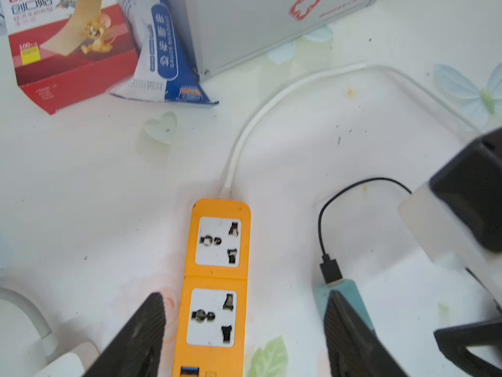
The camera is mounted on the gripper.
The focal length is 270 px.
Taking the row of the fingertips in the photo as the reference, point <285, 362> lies below it.
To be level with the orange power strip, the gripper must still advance 7.3 cm.
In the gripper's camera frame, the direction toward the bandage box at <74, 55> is up.
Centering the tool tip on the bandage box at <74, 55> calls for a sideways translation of 15.7 cm left.
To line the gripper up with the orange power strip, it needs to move 2.5 cm left.
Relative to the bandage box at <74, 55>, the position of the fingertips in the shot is lower.
